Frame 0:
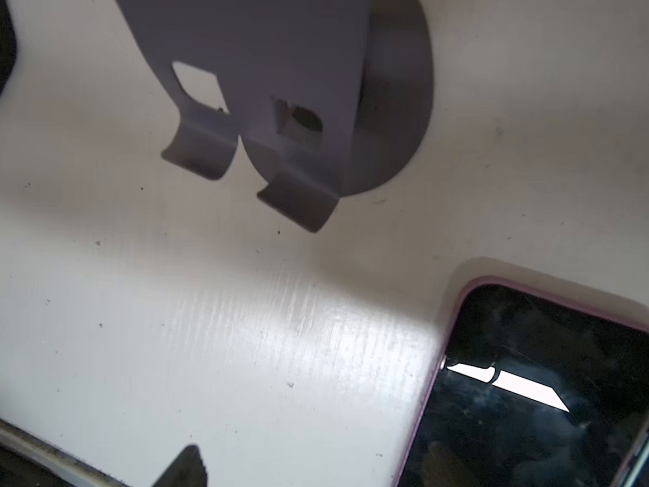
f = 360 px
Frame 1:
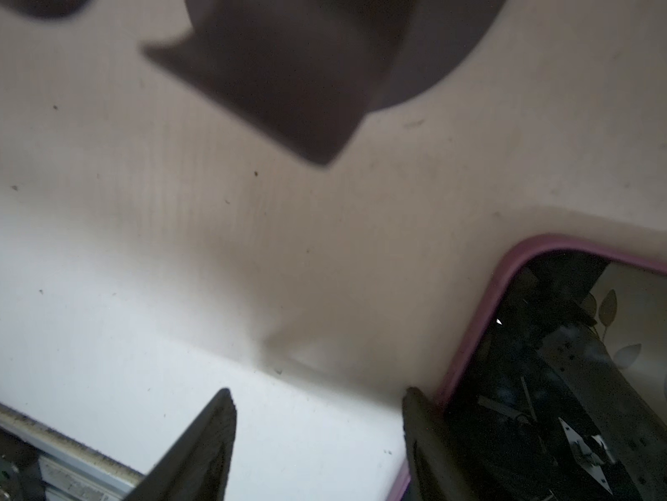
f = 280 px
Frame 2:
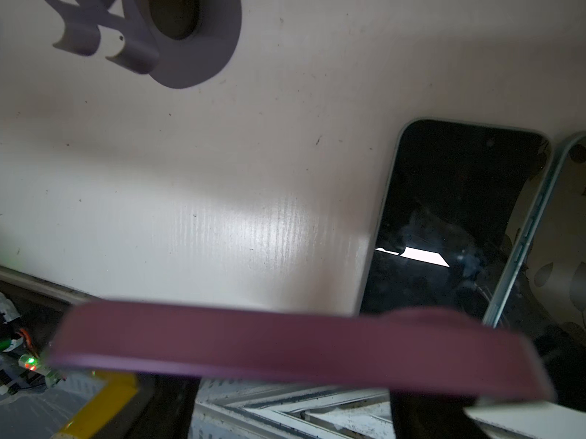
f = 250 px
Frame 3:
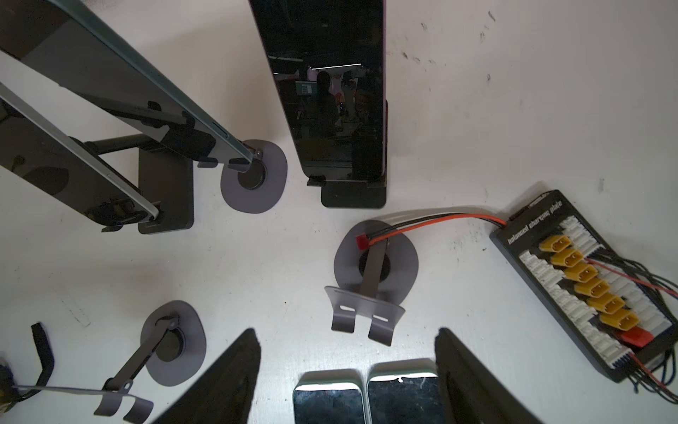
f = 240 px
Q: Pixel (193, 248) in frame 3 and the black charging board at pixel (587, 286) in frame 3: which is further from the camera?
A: pixel (193, 248) in frame 3
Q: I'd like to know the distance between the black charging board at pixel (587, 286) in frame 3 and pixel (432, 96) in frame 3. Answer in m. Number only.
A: 0.212
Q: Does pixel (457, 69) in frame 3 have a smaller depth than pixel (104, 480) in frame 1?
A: No.
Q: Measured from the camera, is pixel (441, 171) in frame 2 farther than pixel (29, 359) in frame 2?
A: No.
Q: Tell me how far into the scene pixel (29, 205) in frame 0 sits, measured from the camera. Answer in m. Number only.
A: 0.201
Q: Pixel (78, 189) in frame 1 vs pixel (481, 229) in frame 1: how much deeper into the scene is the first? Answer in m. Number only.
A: 0.023
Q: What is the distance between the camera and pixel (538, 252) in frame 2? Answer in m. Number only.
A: 0.132
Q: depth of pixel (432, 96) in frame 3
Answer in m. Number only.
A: 0.258
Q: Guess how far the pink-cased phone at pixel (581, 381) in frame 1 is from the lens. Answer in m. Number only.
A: 0.082
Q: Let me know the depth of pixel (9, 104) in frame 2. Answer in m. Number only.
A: 0.208
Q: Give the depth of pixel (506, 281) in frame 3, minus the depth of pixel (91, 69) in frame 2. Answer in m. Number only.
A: 0.047
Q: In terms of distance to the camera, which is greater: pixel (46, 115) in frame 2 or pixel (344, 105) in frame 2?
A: pixel (46, 115) in frame 2
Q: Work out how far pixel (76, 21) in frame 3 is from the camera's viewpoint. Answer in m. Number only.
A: 0.096
